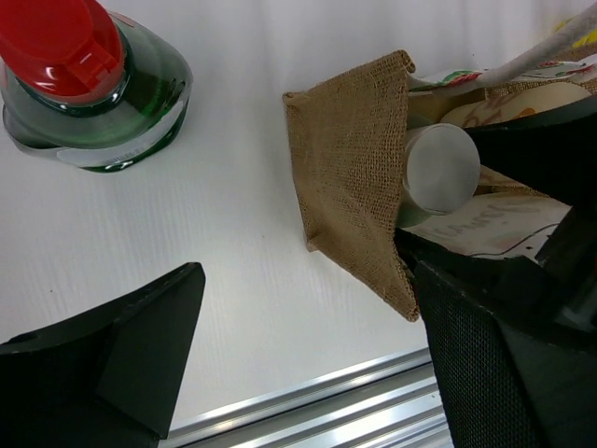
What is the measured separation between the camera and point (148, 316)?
103mm

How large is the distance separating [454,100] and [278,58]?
0.18 m

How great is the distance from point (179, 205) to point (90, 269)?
83 millimetres

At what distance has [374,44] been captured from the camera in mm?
328

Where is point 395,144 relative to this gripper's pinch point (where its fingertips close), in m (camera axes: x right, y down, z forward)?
(0.043, -0.057, 0.024)

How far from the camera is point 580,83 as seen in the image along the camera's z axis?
0.26 m

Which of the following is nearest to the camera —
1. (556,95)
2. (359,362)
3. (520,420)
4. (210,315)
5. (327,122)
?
(520,420)

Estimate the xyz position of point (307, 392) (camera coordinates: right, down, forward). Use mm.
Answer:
(4, 163, 354)

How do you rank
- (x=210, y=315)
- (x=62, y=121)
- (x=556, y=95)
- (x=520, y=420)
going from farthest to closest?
(x=210, y=315)
(x=556, y=95)
(x=62, y=121)
(x=520, y=420)

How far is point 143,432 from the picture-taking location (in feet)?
0.33

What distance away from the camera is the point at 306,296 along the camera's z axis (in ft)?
1.11

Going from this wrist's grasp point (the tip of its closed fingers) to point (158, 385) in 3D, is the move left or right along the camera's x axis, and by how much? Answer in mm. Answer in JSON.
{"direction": "left", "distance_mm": 45}

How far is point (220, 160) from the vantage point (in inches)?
11.80

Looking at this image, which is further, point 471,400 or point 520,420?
point 471,400

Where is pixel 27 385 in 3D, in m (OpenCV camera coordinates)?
(-0.047, 0.027, 0.061)

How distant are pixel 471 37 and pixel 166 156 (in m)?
0.31

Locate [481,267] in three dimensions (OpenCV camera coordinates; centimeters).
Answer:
(6.1, 1.5, 12.4)

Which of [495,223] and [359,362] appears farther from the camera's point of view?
[359,362]

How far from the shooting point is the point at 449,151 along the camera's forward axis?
18.5 centimetres

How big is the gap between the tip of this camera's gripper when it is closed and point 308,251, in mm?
185

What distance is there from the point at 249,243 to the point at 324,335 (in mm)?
118

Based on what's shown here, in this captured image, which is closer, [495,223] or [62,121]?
[62,121]

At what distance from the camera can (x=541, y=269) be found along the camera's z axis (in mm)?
109

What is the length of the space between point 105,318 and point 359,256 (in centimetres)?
16.6

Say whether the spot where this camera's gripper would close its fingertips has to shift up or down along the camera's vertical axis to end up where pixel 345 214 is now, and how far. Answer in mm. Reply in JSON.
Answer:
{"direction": "up", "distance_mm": 26}

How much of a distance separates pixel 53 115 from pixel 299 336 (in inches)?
10.87

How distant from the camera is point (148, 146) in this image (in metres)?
0.24
